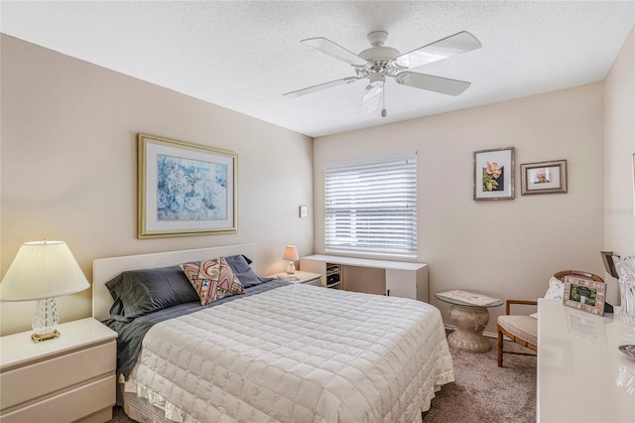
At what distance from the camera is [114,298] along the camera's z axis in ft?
8.43

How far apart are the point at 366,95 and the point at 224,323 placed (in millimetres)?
1949

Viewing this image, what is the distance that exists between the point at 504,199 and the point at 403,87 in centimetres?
164

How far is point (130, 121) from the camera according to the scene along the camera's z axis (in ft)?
9.17

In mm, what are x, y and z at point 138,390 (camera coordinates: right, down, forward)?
(-1176, 1176, 2061)

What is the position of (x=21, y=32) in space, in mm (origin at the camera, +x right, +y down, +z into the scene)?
(-1983, -1199, 2102)

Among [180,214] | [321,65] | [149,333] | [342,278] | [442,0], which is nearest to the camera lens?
[442,0]

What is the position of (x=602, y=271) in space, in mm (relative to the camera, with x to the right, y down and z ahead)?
(2663, 560, 2930)

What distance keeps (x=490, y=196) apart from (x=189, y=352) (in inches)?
130

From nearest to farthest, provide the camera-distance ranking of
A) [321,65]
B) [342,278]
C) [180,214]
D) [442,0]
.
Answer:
1. [442,0]
2. [321,65]
3. [180,214]
4. [342,278]

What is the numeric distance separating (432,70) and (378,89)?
2.30ft

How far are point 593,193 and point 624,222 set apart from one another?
815 mm

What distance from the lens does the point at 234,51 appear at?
233cm

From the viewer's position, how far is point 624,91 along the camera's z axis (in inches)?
90.5

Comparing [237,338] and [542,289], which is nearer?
[237,338]

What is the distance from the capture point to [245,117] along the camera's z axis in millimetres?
3857

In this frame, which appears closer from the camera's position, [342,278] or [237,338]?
[237,338]

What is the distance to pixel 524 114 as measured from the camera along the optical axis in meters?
3.29

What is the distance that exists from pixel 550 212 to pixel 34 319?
173 inches

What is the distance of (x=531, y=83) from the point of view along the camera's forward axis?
2953 mm

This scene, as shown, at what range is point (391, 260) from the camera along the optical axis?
4215mm

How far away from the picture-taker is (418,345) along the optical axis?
2.02m

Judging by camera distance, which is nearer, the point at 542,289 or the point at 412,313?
the point at 412,313
